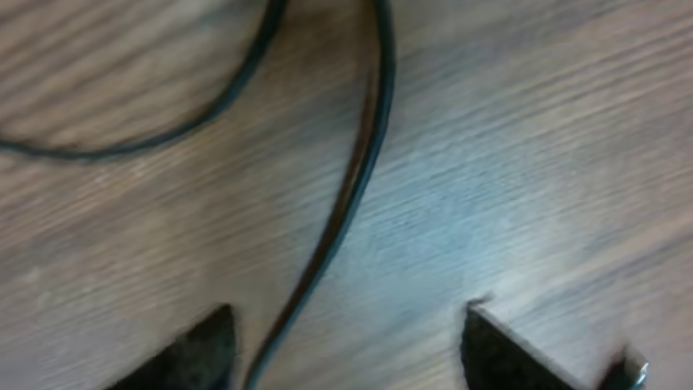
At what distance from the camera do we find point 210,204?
133 millimetres

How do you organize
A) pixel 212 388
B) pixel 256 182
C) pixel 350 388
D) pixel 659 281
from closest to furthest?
pixel 212 388 < pixel 256 182 < pixel 659 281 < pixel 350 388

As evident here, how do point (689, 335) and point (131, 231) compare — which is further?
point (689, 335)

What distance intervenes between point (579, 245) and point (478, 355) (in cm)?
8.8

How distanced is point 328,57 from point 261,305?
96 mm

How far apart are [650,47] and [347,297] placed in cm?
12.6

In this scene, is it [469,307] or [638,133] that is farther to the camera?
[469,307]

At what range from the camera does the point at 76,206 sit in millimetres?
133

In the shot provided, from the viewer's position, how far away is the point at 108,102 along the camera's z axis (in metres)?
0.116

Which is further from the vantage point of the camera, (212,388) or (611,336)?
(611,336)

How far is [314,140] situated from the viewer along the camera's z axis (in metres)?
0.122

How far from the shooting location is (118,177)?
0.128m

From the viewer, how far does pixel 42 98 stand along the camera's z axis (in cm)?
11.5

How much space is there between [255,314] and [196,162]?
0.066 m

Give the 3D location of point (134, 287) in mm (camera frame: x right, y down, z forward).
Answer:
(-79, 34, 150)

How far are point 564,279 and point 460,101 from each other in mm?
85

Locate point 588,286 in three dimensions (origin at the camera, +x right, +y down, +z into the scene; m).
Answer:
(0.094, 0.035, 0.153)

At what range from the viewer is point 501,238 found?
0.463ft

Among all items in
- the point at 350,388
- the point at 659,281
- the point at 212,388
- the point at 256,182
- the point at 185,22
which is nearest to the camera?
the point at 212,388

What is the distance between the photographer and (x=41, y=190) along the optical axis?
13.0 cm

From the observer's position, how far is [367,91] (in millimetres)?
115

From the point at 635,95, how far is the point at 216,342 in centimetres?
13.2

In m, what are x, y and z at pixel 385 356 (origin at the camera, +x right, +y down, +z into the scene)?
(0.017, 0.068, 0.170)
